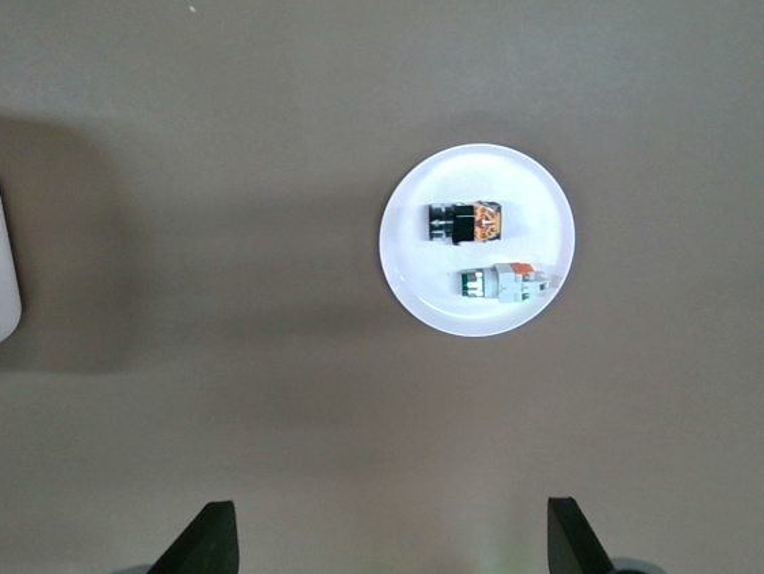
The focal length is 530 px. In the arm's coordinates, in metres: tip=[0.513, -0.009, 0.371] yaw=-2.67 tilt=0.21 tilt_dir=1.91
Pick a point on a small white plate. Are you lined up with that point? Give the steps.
Small white plate: pixel (421, 267)
Where the gripper would land: (422, 254)
Offset right in the image: about -0.002 m
Offset up in the image: about -0.013 m
Image right, in the arm's axes = (cos(yaw), sin(yaw)) = (cos(-2.67), sin(-2.67)) = (-0.891, -0.454)
Image up, in the arm's axes = (-sin(yaw), cos(yaw)) = (0.454, -0.891)
Move = offset right * image right + offset up * image up = -0.002 * (-0.891, -0.454) + (-0.013) * (0.454, -0.891) = (-0.004, 0.012) m
Goal = tip + move = (0.513, -0.009) + (-0.004, 0.012) = (0.509, 0.003) m
Length of the move = sqrt((-0.004)^2 + 0.012^2) = 0.013 m
Lined up (within 0.02 m)? 0.013 < 0.02, so yes
